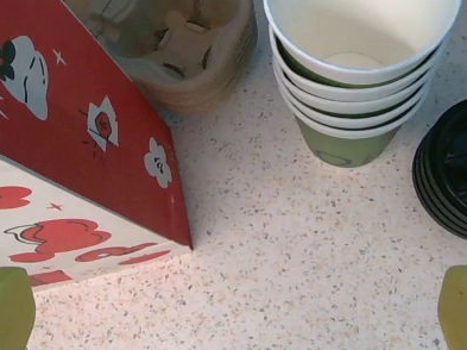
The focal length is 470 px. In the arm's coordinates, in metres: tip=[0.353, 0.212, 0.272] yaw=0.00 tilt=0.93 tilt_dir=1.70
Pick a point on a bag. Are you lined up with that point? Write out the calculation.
Bag: at (23, 87)
Spot straight below the gripper: (298, 329)
Offset right in the picture ≈ -0.094 m
Offset up in the picture ≈ 0.084 m
Picture right, in the arm's axes = (cos(yaw), sin(yaw)) = (cos(0.00), sin(0.00)) = (1.000, 0.000)
Picture up, in the arm's axes = (-sin(yaw), cos(yaw)) = (0.000, 1.000)
Move = offset right · picture right + offset up · picture up = -0.094 · (1.000, 0.000) + 0.084 · (0.000, 1.000) = (-0.094, 0.084) m
New position = tip + move = (0.353, 0.212) + (-0.094, 0.084) = (0.259, 0.296) m
Length of the move = √((-0.094)² + 0.084²) = 0.126 m
Lined up (within 0.02 m)? 0.126 ≥ 0.02, so no
